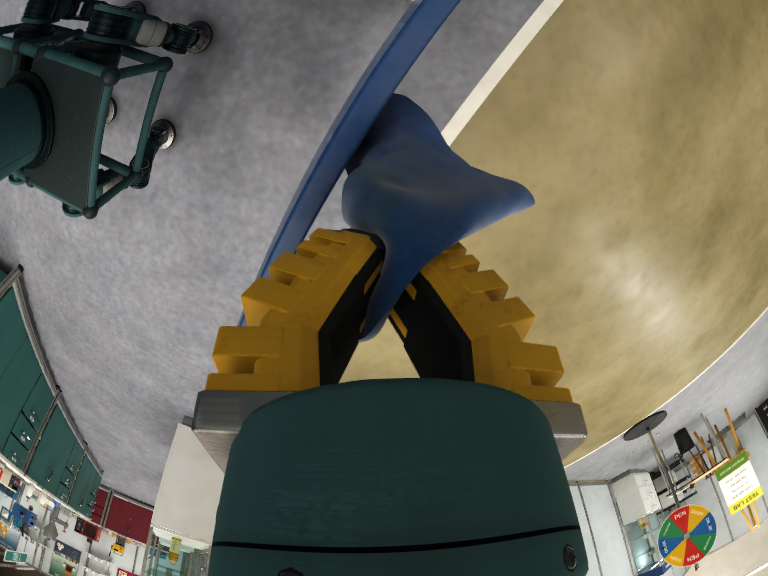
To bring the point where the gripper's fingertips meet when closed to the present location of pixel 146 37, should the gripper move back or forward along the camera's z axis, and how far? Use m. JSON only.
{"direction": "forward", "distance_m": 0.271}

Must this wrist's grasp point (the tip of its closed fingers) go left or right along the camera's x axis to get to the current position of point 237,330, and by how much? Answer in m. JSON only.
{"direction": "left", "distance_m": 0.033}

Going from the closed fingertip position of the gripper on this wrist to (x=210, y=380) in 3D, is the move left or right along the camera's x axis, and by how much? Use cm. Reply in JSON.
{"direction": "left", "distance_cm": 3.5}

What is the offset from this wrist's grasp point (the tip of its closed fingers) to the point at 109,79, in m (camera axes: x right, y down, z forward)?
(-0.410, -0.310, 0.197)

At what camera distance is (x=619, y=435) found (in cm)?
247.8

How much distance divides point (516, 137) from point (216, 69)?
888 mm

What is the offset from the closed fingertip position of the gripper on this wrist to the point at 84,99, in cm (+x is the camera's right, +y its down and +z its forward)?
(-47.7, -29.9, 20.6)

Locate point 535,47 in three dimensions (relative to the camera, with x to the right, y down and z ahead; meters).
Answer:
(0.421, -0.668, 0.705)

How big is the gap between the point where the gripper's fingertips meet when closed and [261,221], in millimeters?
1025

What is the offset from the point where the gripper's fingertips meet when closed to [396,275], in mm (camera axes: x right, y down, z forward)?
(4, -3, -18)

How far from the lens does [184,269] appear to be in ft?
3.74

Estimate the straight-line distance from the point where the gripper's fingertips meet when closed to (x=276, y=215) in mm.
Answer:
999

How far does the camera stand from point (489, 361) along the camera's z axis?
0.07 m

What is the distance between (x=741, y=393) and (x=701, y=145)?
4699 mm

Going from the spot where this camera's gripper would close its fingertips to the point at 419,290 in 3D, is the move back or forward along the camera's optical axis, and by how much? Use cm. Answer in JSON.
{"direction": "back", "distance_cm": 2.0}

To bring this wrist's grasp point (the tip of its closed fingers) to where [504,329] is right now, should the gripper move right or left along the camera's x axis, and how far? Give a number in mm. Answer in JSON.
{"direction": "right", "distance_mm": 31}

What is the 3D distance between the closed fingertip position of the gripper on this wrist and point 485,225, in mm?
44

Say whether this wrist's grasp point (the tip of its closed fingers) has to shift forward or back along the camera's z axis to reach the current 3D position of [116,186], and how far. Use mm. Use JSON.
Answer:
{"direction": "forward", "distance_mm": 407}

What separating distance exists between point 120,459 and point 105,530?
3793 millimetres

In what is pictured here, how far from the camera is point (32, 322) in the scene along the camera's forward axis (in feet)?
4.31
